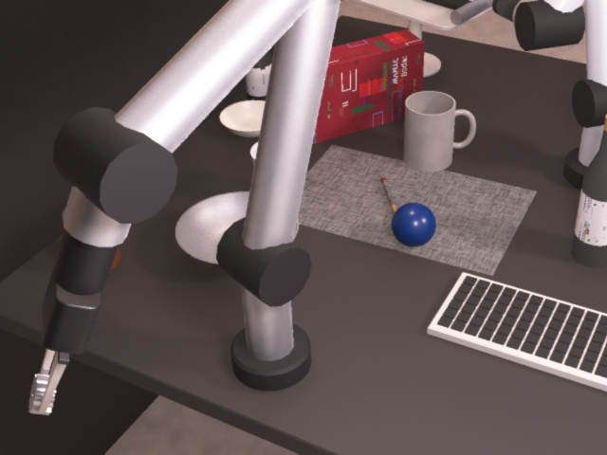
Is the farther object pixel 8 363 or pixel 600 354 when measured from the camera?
pixel 8 363

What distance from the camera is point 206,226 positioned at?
1421mm

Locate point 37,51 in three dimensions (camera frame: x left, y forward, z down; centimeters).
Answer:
(44.5, 156.3, -29.4)

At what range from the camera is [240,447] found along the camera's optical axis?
6.805ft

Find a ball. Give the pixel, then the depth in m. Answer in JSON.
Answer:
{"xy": [413, 225], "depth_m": 1.342}

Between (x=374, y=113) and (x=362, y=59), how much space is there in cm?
11.4

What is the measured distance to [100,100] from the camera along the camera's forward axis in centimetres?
173.7

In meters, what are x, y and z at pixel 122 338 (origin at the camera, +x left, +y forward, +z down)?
(0.242, 1.250, 0.149)

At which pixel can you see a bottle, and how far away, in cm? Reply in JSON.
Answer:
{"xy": [602, 197], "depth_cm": 126.0}

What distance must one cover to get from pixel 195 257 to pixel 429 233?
1.114 ft

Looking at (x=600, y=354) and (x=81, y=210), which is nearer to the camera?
(x=81, y=210)

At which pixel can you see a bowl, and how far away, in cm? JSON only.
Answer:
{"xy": [244, 118], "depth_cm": 170.7}

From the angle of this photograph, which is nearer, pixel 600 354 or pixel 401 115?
pixel 600 354

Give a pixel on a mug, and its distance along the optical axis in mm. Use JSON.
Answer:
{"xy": [432, 131], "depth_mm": 1503}

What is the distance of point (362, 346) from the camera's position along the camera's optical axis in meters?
1.220

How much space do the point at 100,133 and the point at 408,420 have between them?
1.749 feet

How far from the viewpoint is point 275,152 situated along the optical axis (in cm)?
100.9

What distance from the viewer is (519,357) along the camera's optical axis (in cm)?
117.5

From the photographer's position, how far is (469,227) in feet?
4.657

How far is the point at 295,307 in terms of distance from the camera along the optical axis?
1287 mm

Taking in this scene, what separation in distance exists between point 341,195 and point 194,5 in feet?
2.115
